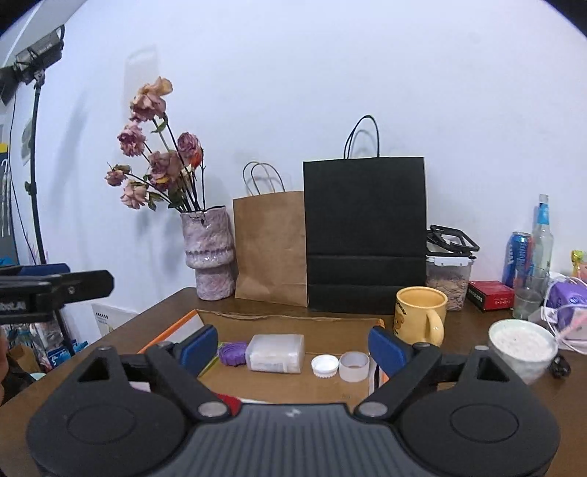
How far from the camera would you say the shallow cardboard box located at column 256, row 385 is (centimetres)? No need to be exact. 37 cm
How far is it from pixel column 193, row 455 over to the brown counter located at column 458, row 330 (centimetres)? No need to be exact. 54 cm
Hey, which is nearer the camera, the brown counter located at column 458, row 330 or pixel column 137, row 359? Pixel column 137, row 359
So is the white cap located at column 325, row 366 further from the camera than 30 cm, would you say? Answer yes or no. Yes
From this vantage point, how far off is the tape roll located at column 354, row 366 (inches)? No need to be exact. 15 in
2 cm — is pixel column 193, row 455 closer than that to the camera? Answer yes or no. No
